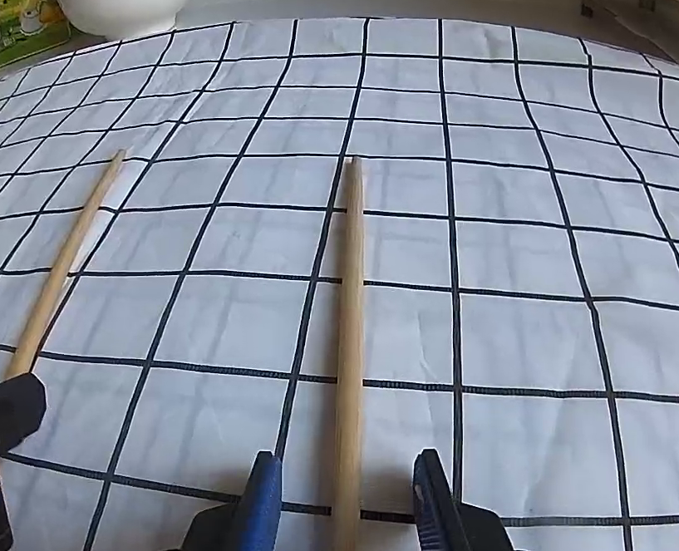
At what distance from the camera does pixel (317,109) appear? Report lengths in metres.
In camera coordinates, pixel (317,109) has a depth of 0.260 m.
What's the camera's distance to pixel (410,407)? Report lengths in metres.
Measured from the camera, pixel (410,407) is 0.134 m away.
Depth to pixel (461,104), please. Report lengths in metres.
The distance from the camera to pixel (461,104) is 0.261 m.
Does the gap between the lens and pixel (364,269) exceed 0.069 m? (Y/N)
Y
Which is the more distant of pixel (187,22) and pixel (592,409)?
Between pixel (187,22) and pixel (592,409), the greater distance from the camera belongs to pixel (187,22).
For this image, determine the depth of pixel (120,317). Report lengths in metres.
The distance between the lens and pixel (120,317) is 0.163 m.
